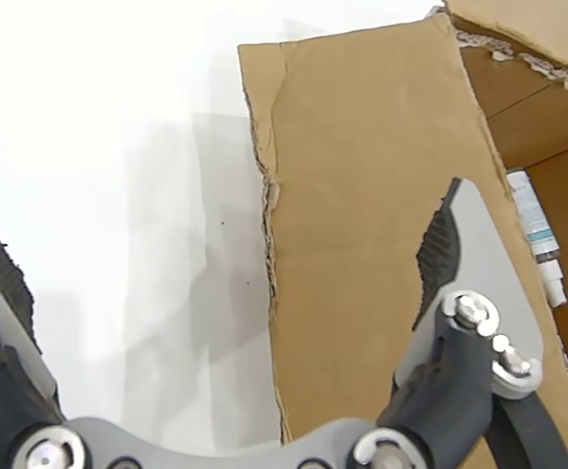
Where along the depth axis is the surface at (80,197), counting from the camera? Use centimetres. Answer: Estimated at 26.4 centimetres.
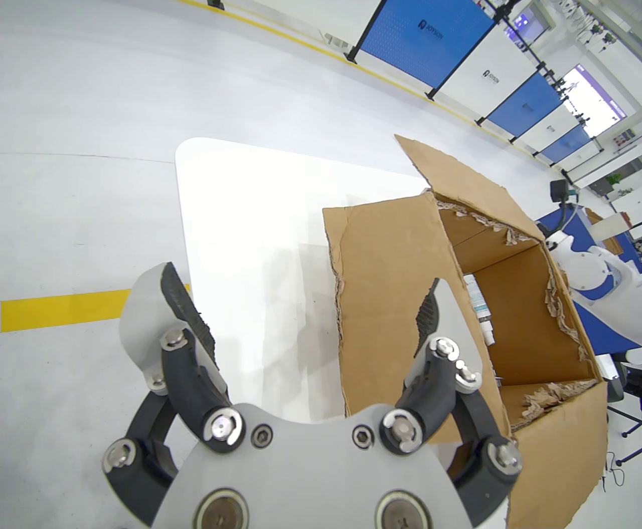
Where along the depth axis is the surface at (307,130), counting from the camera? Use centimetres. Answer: Estimated at 166.5 centimetres.
